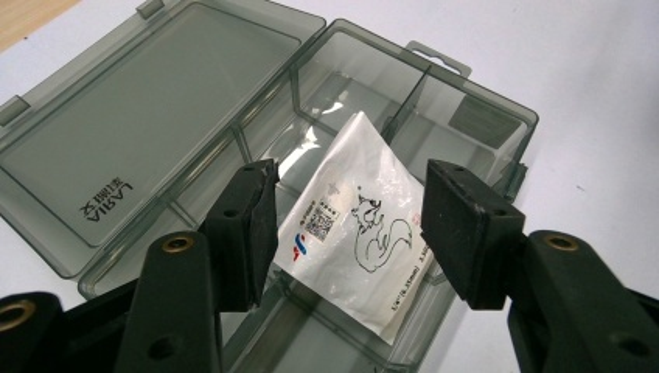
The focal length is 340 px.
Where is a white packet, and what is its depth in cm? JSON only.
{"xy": [353, 252], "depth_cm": 15.3}
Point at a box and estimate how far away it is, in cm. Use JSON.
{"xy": [221, 84], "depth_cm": 22.5}
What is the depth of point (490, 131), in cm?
20.2
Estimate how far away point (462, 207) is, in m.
0.084
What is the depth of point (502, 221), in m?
0.074
